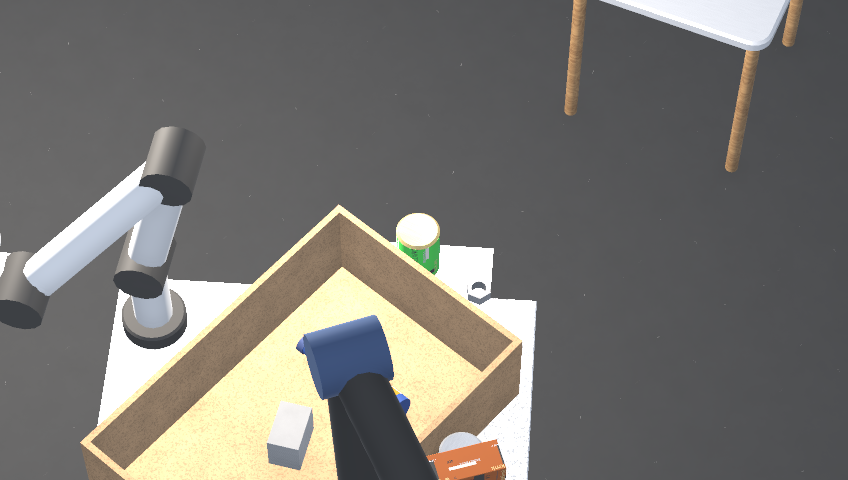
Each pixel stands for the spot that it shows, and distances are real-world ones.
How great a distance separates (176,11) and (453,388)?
1827 mm

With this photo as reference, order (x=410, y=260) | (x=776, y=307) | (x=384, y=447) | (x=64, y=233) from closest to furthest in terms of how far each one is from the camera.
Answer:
(x=384, y=447), (x=64, y=233), (x=410, y=260), (x=776, y=307)

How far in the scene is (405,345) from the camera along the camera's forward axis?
414.3 cm

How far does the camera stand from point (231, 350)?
407.0 centimetres

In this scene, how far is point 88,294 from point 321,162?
1.951 feet

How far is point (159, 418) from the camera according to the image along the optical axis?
4.003 m

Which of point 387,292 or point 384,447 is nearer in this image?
point 384,447

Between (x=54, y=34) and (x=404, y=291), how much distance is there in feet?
5.824

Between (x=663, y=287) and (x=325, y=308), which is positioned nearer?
(x=325, y=308)

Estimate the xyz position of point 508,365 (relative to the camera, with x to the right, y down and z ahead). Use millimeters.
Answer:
(136, 202, 3969)

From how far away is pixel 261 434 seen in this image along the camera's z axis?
404.9 cm

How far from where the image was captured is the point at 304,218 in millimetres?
5322

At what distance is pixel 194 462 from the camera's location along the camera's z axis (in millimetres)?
4020

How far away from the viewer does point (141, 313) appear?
13.423 ft

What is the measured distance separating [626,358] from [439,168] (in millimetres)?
620

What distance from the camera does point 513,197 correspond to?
17.565 feet

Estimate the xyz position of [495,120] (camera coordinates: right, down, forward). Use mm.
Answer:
(159, -265, 5468)
